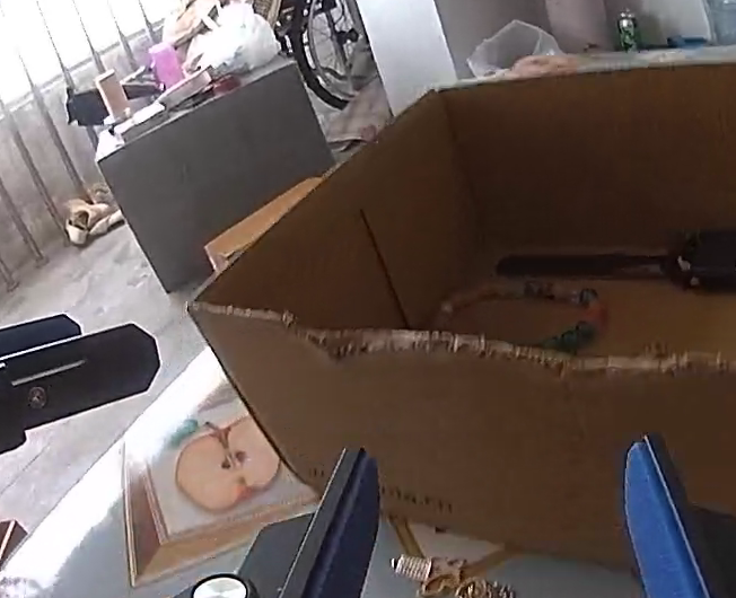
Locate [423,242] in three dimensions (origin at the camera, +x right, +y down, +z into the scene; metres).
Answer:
(0.031, -0.032, 0.386)

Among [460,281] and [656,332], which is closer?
[656,332]

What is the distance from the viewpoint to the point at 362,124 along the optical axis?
2165 millimetres

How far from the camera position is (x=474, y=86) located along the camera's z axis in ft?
1.284

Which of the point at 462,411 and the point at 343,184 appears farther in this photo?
the point at 343,184

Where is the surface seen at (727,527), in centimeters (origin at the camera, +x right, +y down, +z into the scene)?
(5.0, 3.3, 8.6)

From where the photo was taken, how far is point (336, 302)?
33.0 centimetres

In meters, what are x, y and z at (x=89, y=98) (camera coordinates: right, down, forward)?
(-0.868, -0.595, 1.944)

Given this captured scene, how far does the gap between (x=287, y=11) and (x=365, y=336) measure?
7.048 ft

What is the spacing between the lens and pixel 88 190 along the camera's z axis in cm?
257.7

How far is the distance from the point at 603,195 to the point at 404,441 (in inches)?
8.68

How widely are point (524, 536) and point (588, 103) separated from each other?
0.775 feet

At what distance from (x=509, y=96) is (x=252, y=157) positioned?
1.360 metres

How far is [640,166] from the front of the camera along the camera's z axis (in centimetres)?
36.4

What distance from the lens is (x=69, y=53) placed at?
2423mm

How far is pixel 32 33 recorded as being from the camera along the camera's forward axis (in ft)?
7.508

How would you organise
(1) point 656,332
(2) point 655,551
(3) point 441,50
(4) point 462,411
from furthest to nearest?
(3) point 441,50, (1) point 656,332, (4) point 462,411, (2) point 655,551

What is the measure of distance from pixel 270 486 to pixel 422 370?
168mm

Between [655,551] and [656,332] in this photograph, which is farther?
[656,332]

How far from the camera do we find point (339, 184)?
1.087 ft

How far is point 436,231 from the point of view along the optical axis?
0.395m

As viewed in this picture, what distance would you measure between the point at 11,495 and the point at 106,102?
1022 millimetres

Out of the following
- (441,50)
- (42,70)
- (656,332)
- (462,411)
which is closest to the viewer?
(462,411)
